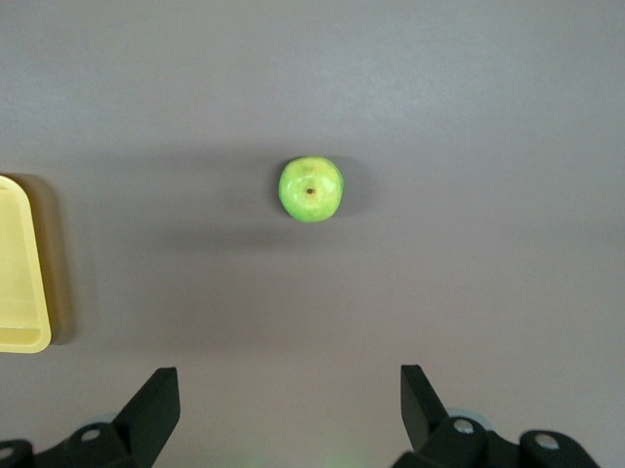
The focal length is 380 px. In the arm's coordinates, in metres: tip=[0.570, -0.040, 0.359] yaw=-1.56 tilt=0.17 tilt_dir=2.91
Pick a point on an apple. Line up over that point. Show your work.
Apple: at (311, 190)
Spot straight below the gripper: (313, 216)
Offset right in the image: about -0.003 m
Offset up in the image: about 0.030 m
Image right, in the arm's axes = (cos(yaw), sin(yaw)) = (cos(-1.56), sin(-1.56)) = (0.011, -1.000)
Image up, in the arm's axes = (-sin(yaw), cos(yaw)) = (1.000, 0.011)
Move = offset right * image right + offset up * image up = -0.003 * (0.011, -1.000) + 0.030 * (1.000, 0.011) = (0.030, 0.003) m
Target = tip + move = (0.570, -0.040) + (0.030, 0.003) = (0.600, -0.037) m
Length of the move = sqrt(0.030^2 + 0.003^2) = 0.030 m
Lined up already (within 0.02 m)? 0.030 >= 0.02, so no
